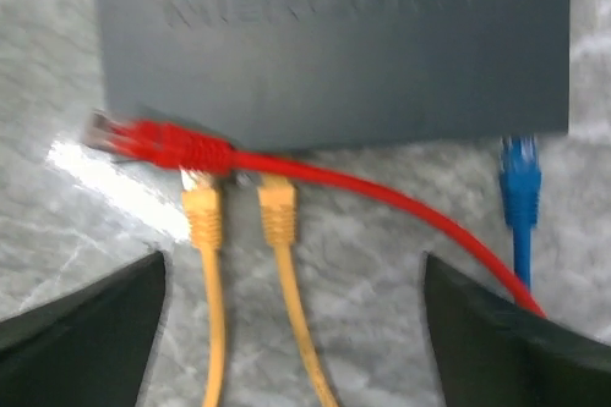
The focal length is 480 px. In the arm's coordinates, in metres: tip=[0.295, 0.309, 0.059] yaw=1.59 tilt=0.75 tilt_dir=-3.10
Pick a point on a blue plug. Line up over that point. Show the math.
Blue plug: pixel (522, 175)
Going straight down, the gripper lands at: (298, 237)
Gap right in the image ≈ 0.082 m
Gap up in the image ≈ 0.026 m
Image right, in the arm's axes = (cos(yaw), sin(yaw)) = (cos(1.59), sin(1.59)) = (-0.019, 1.000)
Image up, in the arm's axes = (-sin(yaw), cos(yaw)) = (-1.000, -0.019)
Move = gap right × image right + gap up × image up = 0.082 × (-0.019, 1.000) + 0.026 × (-1.000, -0.019) = (-0.028, 0.082) m
New position = tip + move = (0.295, 0.309) + (-0.028, 0.082) = (0.267, 0.391) m
Length of the move = √((-0.028)² + 0.082²) = 0.087 m
Lined up before moving (within 0.02 m)? 0.087 ≥ 0.02, so no
